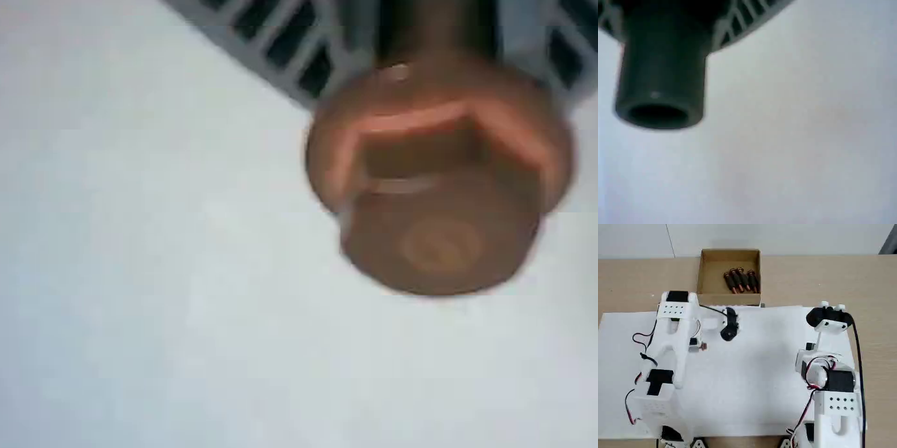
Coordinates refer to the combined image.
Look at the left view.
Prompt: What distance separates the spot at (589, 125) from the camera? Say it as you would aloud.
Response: seven inches

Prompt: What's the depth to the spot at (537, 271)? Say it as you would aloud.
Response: eight inches

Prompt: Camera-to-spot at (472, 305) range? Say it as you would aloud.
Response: eight inches

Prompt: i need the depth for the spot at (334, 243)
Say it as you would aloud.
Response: seven inches

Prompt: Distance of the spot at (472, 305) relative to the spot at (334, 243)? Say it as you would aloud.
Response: two inches

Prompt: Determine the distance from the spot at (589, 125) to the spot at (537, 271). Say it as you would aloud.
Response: two inches

